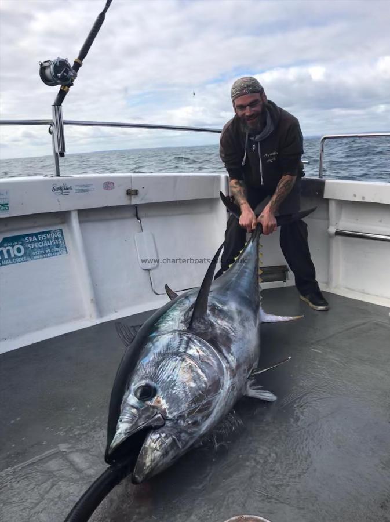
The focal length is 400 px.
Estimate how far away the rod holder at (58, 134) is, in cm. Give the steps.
Opposite edges: (56, 105), (61, 157)
True size ≈ 36.9 cm
Size in the image = sqrt((61 - 56)^2 + (157 - 105)^2) = 52 px
Distance = focal length * true size / size in the image = 400 * 36.9 / 52 = 283.8 cm
